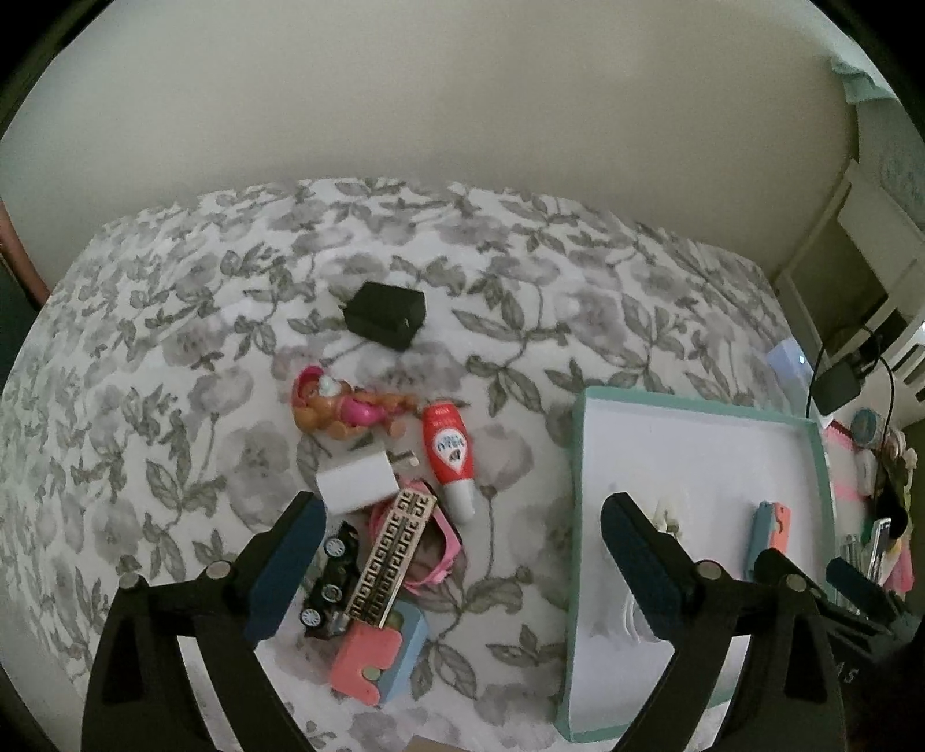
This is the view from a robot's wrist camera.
If a hook dragged the black toy car seen at (322, 617) horizontally until it lined up with the picture's centre, would it move right or left?
A: right
B: left
-> A
Suppose the black toy car seen at (322, 617) gets bumped leftward in the photo. Does that move it toward the centre?
A: yes
B: no
-> B
